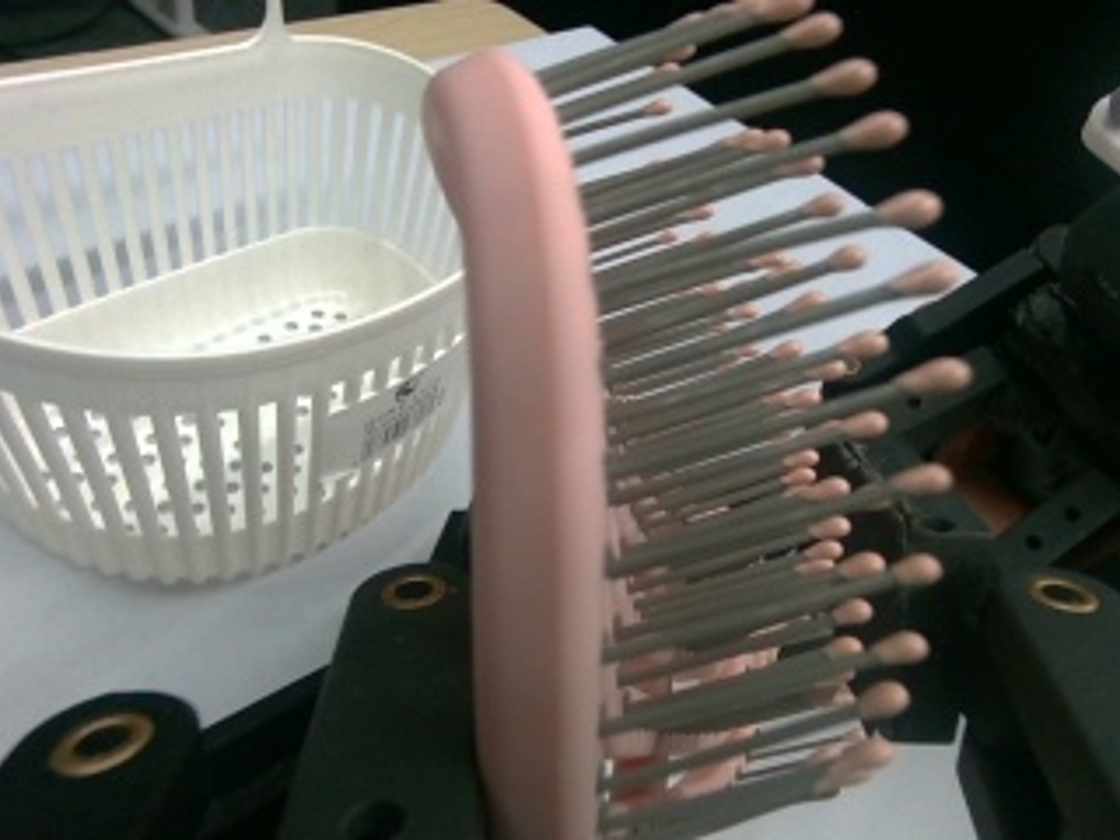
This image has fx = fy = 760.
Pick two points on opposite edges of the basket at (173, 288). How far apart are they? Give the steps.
Actual size ≈ 14.3 cm
Opposite edges: (175, 57), (175, 579)
Size in the image = 579 - 57 = 522 px
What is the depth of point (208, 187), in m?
0.238
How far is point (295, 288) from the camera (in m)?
0.286
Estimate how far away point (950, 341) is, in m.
0.174
